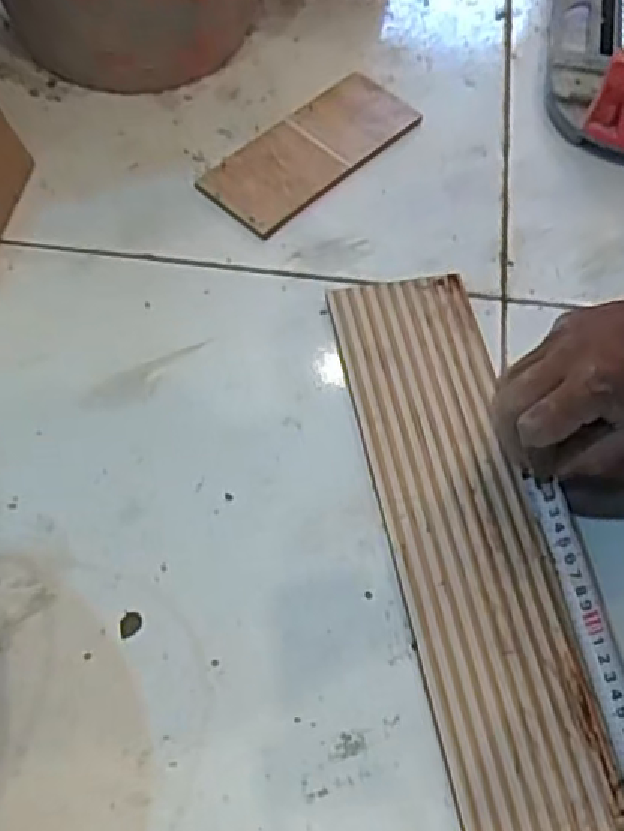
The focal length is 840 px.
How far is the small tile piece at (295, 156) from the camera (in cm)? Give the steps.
Endpoints: (226, 212), (388, 90)
Physical size ≈ 16.2 cm
Size in pixels = √((388 − 226)² + (212 − 90)²) = 203 px
Distance from the camera = focal length × physical size ÷ size in pixels = 840 × 16.2 ÷ 203 = 67.0 cm
